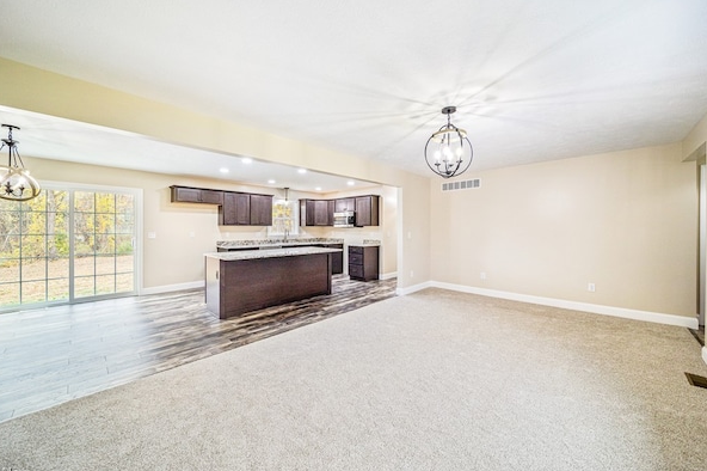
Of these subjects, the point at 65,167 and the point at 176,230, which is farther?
the point at 176,230

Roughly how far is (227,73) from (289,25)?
78cm

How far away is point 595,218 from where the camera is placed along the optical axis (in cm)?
451

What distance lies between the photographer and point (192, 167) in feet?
16.8

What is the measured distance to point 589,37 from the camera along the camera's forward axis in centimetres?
172

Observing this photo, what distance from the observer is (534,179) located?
5.04 meters

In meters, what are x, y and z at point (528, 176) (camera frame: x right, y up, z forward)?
(3.16, 1.07, 5.10)

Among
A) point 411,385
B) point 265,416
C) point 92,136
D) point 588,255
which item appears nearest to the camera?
point 265,416

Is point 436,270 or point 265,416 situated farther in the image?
point 436,270

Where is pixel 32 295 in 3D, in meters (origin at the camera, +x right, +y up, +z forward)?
(-5.26, -0.99, 4.43)

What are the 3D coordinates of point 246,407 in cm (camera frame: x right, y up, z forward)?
(-81, -130, 210)

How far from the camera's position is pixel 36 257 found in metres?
4.46

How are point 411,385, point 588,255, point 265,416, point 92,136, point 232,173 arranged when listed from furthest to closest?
1. point 232,173
2. point 588,255
3. point 92,136
4. point 411,385
5. point 265,416

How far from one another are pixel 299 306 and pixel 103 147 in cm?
373

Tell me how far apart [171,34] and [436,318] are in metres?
4.26

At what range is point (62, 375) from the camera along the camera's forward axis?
249cm

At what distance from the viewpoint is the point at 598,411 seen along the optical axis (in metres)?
2.10

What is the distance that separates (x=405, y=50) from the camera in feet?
5.99

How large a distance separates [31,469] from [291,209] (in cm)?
706

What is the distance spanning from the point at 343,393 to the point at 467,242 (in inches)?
178

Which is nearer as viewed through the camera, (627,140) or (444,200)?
(627,140)

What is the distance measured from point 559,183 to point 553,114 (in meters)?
2.45

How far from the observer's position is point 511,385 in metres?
2.44
